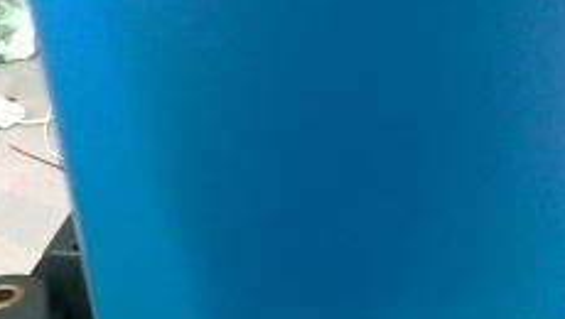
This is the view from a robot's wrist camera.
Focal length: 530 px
1. How far from the camera would you say point x=526, y=298 is?
about 5.2 cm
2. Where along the depth axis is point x=335, y=165, counting from the camera?
about 4.2 cm
3. Tell me the distance from the viewpoint to point x=482, y=23.
about 3.7 cm
4. Let me know the depth of point x=303, y=209.
about 4.4 cm
5. dist point x=38, y=190 to point x=303, y=209?
about 147.9 cm
6. Hey, which is nearer the camera, point x=413, y=283 or point x=38, y=190?
point x=413, y=283
7. How far into the scene is point x=224, y=87, counting from the camera?
about 3.8 cm
8. Point x=224, y=87 from point x=482, y=23, distance?
about 1.8 cm
